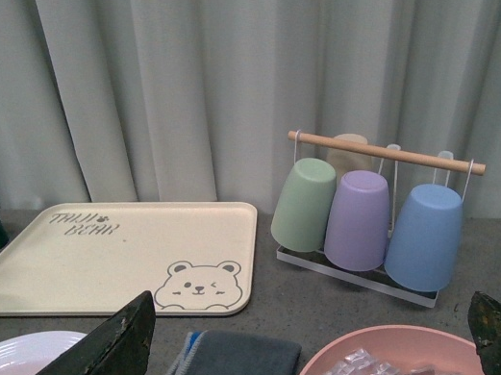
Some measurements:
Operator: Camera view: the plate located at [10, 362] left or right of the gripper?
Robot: left
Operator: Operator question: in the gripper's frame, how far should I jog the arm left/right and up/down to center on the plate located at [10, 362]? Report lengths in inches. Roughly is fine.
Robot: left 11 in / down 11 in
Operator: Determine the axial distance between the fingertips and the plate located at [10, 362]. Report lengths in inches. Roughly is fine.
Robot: 8 in
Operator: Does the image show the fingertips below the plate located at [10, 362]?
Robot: no
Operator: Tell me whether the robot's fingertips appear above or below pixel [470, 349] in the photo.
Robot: above
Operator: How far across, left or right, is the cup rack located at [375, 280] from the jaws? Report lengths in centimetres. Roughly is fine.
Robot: right 13 cm
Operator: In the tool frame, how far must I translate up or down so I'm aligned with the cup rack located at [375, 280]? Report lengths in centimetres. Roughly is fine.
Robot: down 26 cm
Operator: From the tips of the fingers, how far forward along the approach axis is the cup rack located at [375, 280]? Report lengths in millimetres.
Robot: 324 mm
